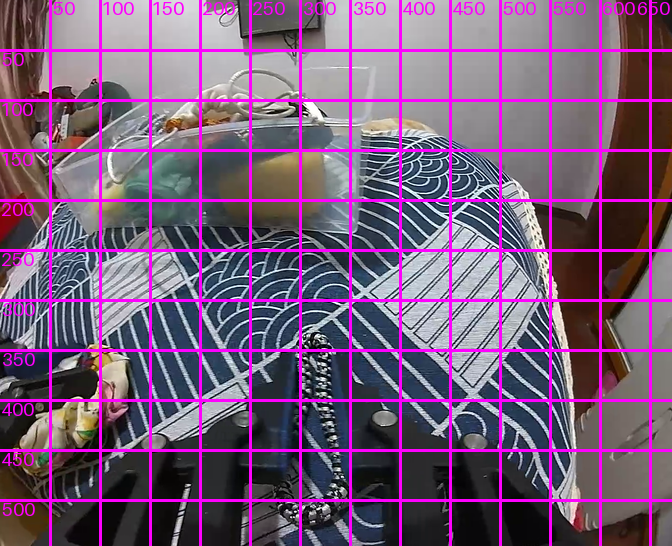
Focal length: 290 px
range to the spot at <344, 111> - 0.25 metres
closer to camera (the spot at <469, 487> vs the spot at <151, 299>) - the spot at <469, 487>
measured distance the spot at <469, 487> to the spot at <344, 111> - 0.29 metres
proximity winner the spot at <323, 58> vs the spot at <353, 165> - the spot at <353, 165>
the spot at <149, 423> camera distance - 0.10 metres
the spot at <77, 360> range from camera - 0.11 metres
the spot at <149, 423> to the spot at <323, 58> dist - 1.59 metres
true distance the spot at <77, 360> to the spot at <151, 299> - 0.06 metres
